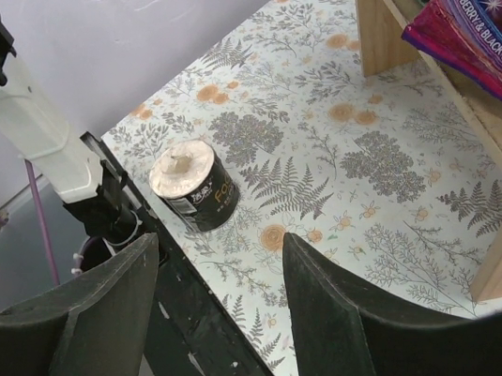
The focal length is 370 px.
In the real world, the longest dimension of the black-wrapped roll is about 136mm.
The breadth of the black-wrapped roll is about 95mm.
The picture puts the black-wrapped roll at a depth of 491mm.
